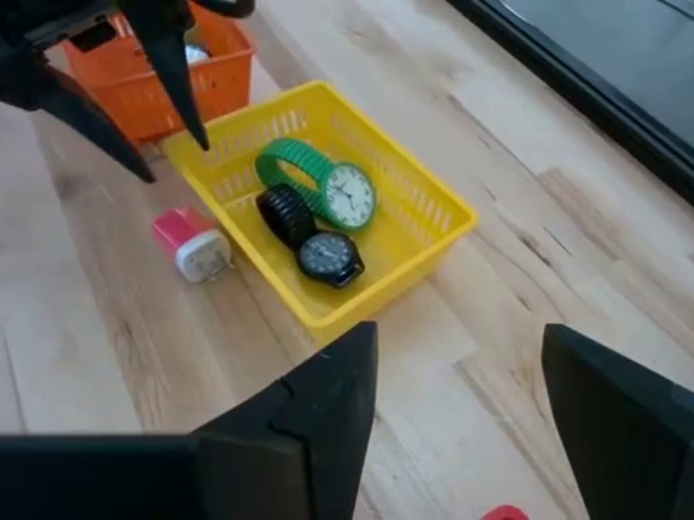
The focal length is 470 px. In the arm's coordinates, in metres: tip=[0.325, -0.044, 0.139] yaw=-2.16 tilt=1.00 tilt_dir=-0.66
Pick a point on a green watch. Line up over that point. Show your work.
Green watch: pixel (340, 201)
Spot straight below the gripper: (404, 485)
Error right in the picture ≈ -0.046 m
Error up in the picture ≈ 0.157 m
Picture right, in the arm's axes = (cos(yaw), sin(yaw)) = (cos(-2.16), sin(-2.16)) = (-0.556, -0.831)
Picture up, in the arm's axes = (-sin(yaw), cos(yaw)) = (0.831, -0.556)
Move = error right × picture right + error up × picture up = -0.046 × (-0.556, -0.831) + 0.157 × (0.831, -0.556) = (0.156, -0.049) m
New position = tip + move = (0.325, -0.044) + (0.156, -0.049) = (0.481, -0.093) m
Distance to move = √(0.156² + (-0.049)²) = 0.164 m
Lined up before the move (within 0.02 m)? 0.164 ≥ 0.02, so no
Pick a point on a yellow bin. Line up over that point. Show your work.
Yellow bin: pixel (424, 215)
Spot straight below the gripper: (404, 485)
Error right in the picture ≈ 0.007 m
Error up in the picture ≈ 0.148 m
Picture right, in the arm's axes = (cos(yaw), sin(yaw)) = (cos(-2.16), sin(-2.16)) = (-0.556, -0.831)
Picture up, in the arm's axes = (-sin(yaw), cos(yaw)) = (0.831, -0.556)
Move = error right × picture right + error up × picture up = 0.007 × (-0.556, -0.831) + 0.148 × (0.831, -0.556) = (0.119, -0.088) m
New position = tip + move = (0.325, -0.044) + (0.119, -0.088) = (0.444, -0.132) m
Distance to move = √(0.119² + (-0.088)²) = 0.148 m
Lined up before the move (within 0.02 m)? 0.148 ≥ 0.02, so no
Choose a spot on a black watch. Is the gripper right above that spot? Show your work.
Black watch: pixel (331, 265)
Spot straight below the gripper: (404, 485)
Error right in the picture ≈ -0.046 m
Error up in the picture ≈ 0.114 m
Picture right, in the arm's axes = (cos(yaw), sin(yaw)) = (cos(-2.16), sin(-2.16)) = (-0.556, -0.831)
Picture up, in the arm's axes = (-sin(yaw), cos(yaw)) = (0.831, -0.556)
Move = error right × picture right + error up × picture up = -0.046 × (-0.556, -0.831) + 0.114 × (0.831, -0.556) = (0.120, -0.025) m
New position = tip + move = (0.325, -0.044) + (0.120, -0.025) = (0.445, -0.069) m
Distance to move = √(0.120² + (-0.025)²) = 0.123 m
Lined up (within 0.02 m)? 0.123 ≥ 0.02, so no
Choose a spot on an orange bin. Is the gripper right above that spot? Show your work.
Orange bin: pixel (103, 62)
Spot straight below the gripper: (404, 485)
Error right in the picture ≈ -0.255 m
Error up in the picture ≈ 0.309 m
Picture right, in the arm's axes = (cos(yaw), sin(yaw)) = (cos(-2.16), sin(-2.16)) = (-0.556, -0.831)
Picture up, in the arm's axes = (-sin(yaw), cos(yaw)) = (0.831, -0.556)
Move = error right × picture right + error up × picture up = -0.255 × (-0.556, -0.831) + 0.309 × (0.831, -0.556) = (0.399, 0.040) m
New position = tip + move = (0.325, -0.044) + (0.399, 0.040) = (0.724, -0.004) m
Distance to move = √(0.399² + 0.040²) = 0.401 m
Lined up (within 0.02 m)? 0.401 ≥ 0.02, so no
